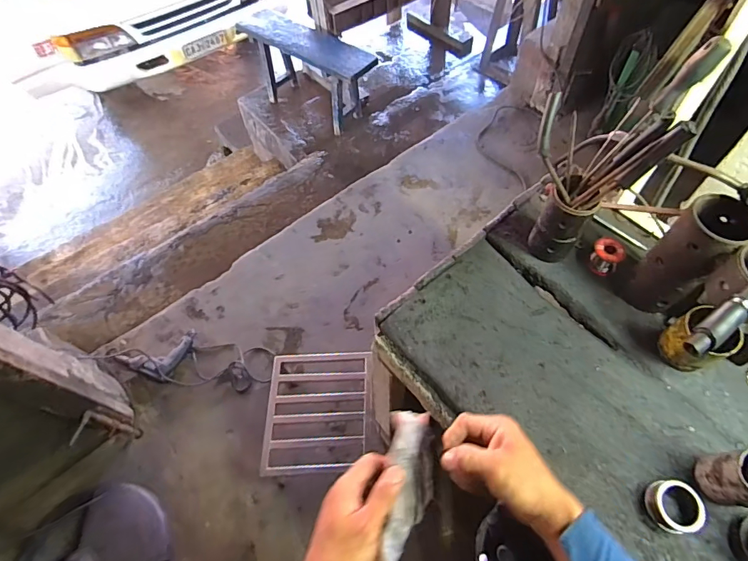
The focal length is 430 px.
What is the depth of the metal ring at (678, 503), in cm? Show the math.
Edge pixels: (643, 506), (705, 506)
True size ≈ 8.5 cm
Size in the image = 705 − 643 = 62 px
Depth = focal length × true size ÷ size in the image = 430 × 8.5 ÷ 62 = 59.0 cm
